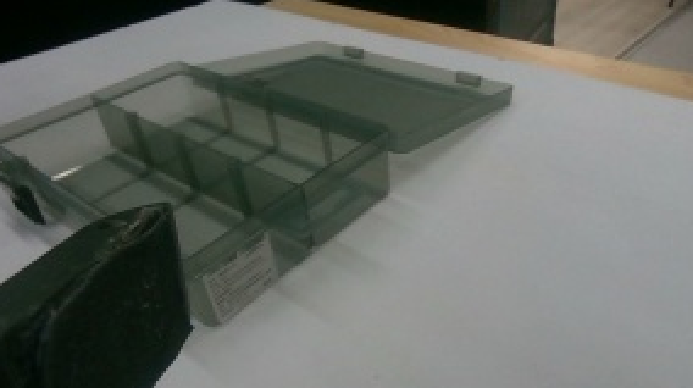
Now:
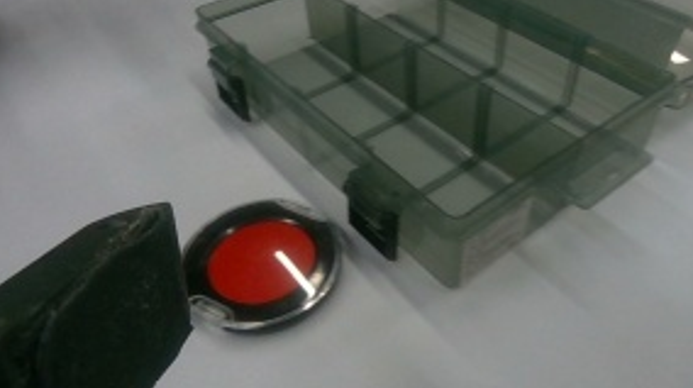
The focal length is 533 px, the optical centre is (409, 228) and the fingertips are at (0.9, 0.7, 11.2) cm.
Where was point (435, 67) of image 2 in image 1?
[201, 153]
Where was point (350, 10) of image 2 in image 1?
[131, 118]
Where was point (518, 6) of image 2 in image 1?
[274, 93]
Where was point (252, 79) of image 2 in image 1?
[37, 186]
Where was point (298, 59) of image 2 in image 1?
[100, 166]
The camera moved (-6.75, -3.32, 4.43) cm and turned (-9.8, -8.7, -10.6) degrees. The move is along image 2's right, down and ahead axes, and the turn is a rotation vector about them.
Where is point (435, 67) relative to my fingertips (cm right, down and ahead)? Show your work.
In image 1: (201, 153)
Lens distortion: small
Corrected for the turn = (201, 153) rotated by (9.8, 8.7, 10.6) degrees = (308, 32)
Shift in x = 308 - 435 = -127 px
Pixels from centre = 308 - 409 = -101 px
Depth = (focal length * move right - pixels from centre * move ahead) / shift = (533 * (-6.75) - (-101) * 4.43) / (-127) = (-3597.75 - (-447.43)) / (-127) = -3150.32 / (-127) = 24.8 cm
Right of the camera = (x - centre x) * depth / focal length = (435 - 409) * 24.8 / 533 = 1.2 cm
Down from the camera = (y - centre y) * depth / focal length = (67 - 228) * 24.8 / 533 = -7.5 cm
From the fingertips = (right, down, depth) - fingertips = (1.2, -7.5, 24.8) - (0.9, 0.7, 11.2) = (0.3, -8.2, 13.6) cm
Is that point where the fingertips would close? no
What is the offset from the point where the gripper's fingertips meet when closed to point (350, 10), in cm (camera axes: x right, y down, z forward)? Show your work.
In image 1: (131, 118)
Lens distortion: small
Corrected for the turn = (131, 118) rotated by (9.8, 8.7, 10.6) degrees = (247, -14)
Shift in x = 247 - 350 = -103 px
Pixels from centre = 247 - 409 = -162 px
Depth = (focal length * move right - pixels from centre * move ahead) / shift = (533 * (-6.75) - (-162) * 4.43) / (-103) = (-3597.75 - (-717.66)) / (-103) = -2880.09 / (-103) = 28.0 cm
Right of the camera = (x - centre x) * depth / focal length = (350 - 409) * 28.0 / 533 = -3.1 cm
Down from the camera = (y - centre y) * depth / focal length = (10 - 228) * 28.0 / 533 = -11.5 cm
From the fingertips = (right, down, depth) - fingertips = (-3.1, -11.5, 28.0) - (0.9, 0.7, 11.2) = (-4.0, -12.2, 16.8) cm
Is that point where the fingertips would close? no
